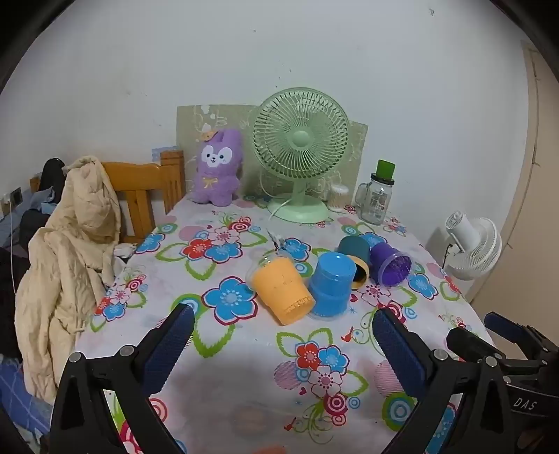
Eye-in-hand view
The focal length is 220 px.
Query: How far does the spot at (205,165) sit from the spot at (398,115), in mm?
Result: About 635 mm apart.
Query: Tell me: the spot at (216,318) or the spot at (398,115), which is nearer the camera?
Result: The spot at (216,318) is closest.
Query: the spot at (253,316) vs the spot at (205,165), which is further away
Result: The spot at (205,165), it's more distant.
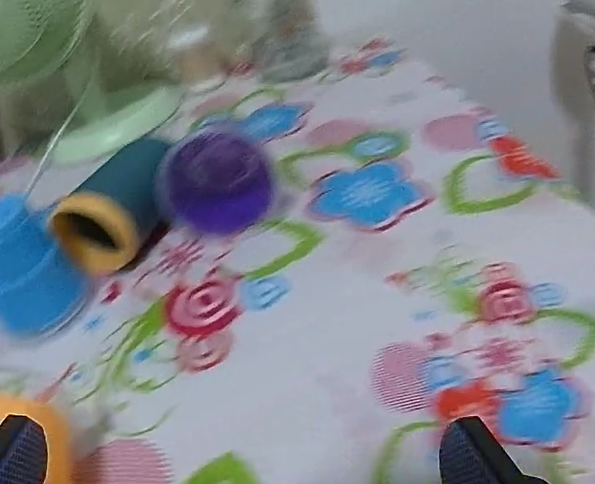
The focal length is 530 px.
Query: How far does the spot at (395,378) sit from the spot at (463,2), in mm?
Result: About 637 mm apart.
Query: Tell me: the spot at (91,117) or the spot at (544,456), which is nearer the camera?
Result: The spot at (544,456) is closest.
Query: the spot at (131,242) vs the spot at (401,29), which is further away
Result: The spot at (401,29), it's more distant.
